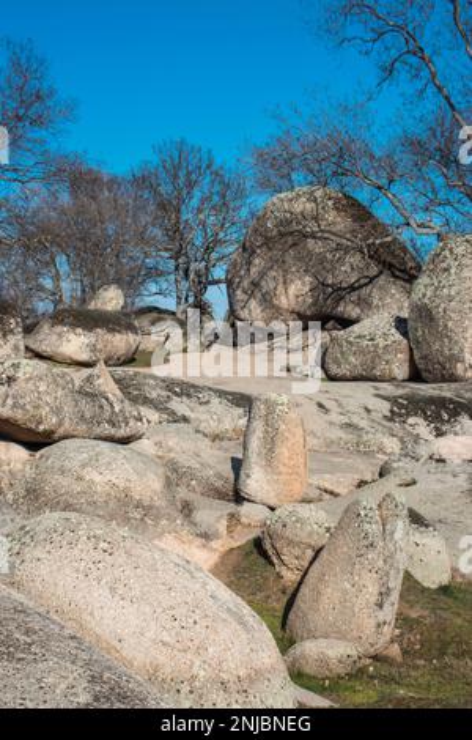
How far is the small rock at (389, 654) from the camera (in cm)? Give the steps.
Opposite edges: (376, 657), (402, 657)
Physical size ≈ 20.1 cm
Size in the image = 402 − 376 = 26 px
Focal length ≈ 910 px
Distance from the camera = focal length × physical size ÷ size in the image = 910 × 20.1 ÷ 26 = 703.5 cm
